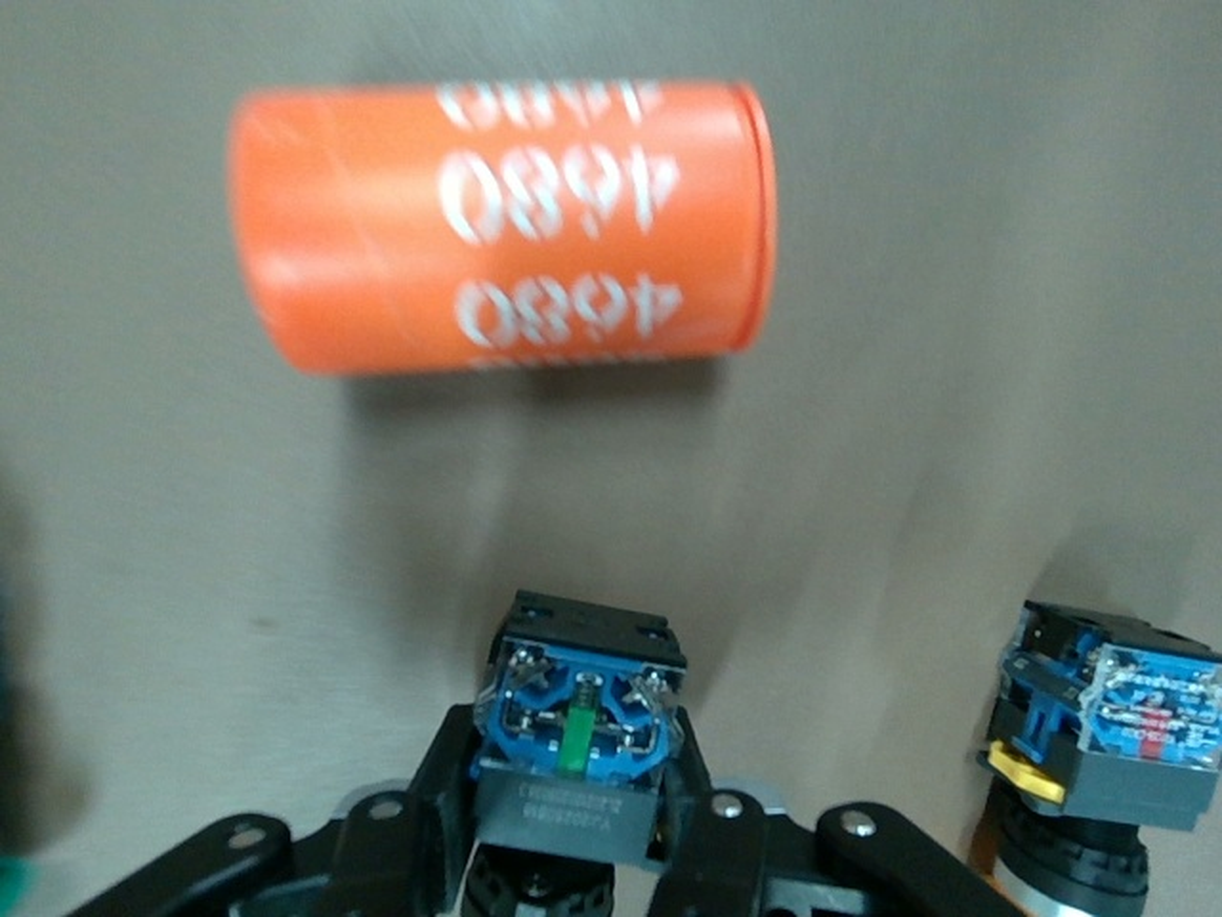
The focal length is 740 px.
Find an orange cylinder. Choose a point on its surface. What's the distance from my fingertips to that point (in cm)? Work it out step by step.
Where the fingertips would meet: pixel (570, 746), depth ≈ 16.4 cm
Orange cylinder: pixel (472, 224), depth ≈ 11.2 cm
Ahead = object depth - fingertip depth = 11.2 - 16.4 = -5.2 cm
Right of the fingertips ≈ -1.2 cm
Down from the fingertips ≈ -9.9 cm
Distance = √(ahead² + right² + down²) = √((-5.2)² + (-1.2)² + (-9.9)²) = 11.2 cm
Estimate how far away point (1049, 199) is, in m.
0.163
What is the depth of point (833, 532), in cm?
16.9
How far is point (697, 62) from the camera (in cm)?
15.2
